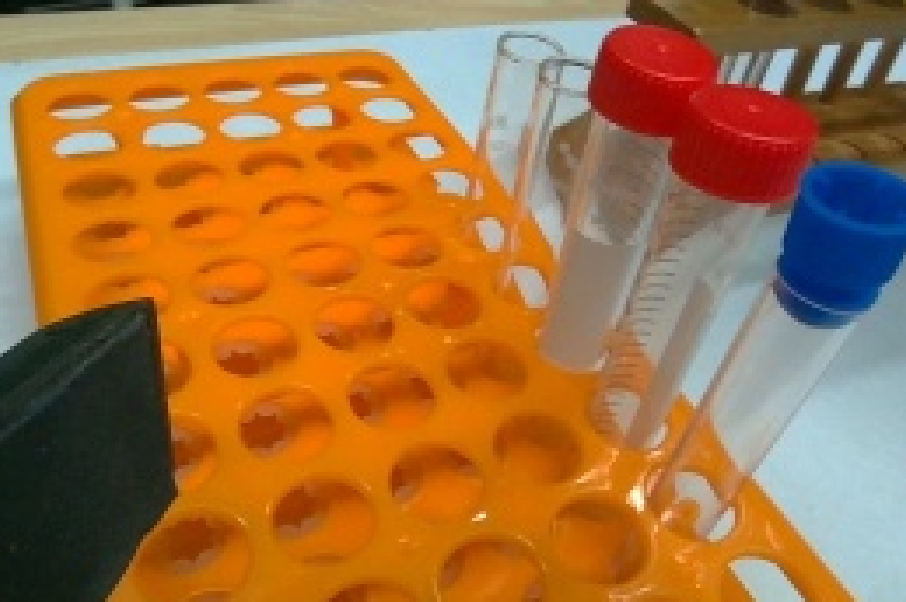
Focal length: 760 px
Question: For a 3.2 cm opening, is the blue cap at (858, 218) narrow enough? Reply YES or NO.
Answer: YES

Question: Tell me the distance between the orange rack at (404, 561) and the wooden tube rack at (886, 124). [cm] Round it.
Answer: 35

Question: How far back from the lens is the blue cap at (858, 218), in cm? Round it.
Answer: 10

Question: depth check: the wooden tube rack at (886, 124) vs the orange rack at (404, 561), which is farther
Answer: wooden tube rack

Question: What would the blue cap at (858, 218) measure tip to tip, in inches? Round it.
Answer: 1

